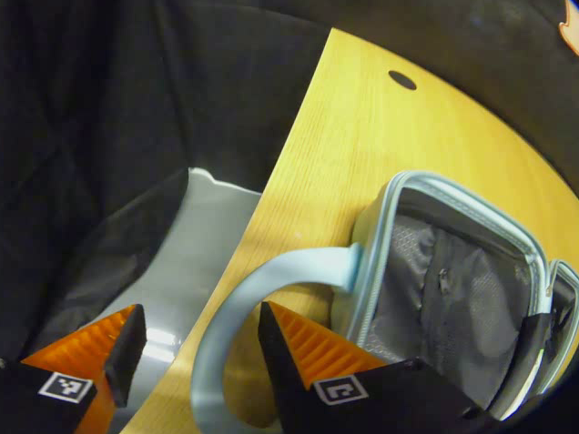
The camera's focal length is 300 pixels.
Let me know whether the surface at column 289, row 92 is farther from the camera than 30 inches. no
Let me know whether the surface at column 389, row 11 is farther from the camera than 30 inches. no
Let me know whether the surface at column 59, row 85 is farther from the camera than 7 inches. yes
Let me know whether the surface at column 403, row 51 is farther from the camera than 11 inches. yes
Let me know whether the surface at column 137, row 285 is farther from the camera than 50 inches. no
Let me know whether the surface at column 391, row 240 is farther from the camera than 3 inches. yes
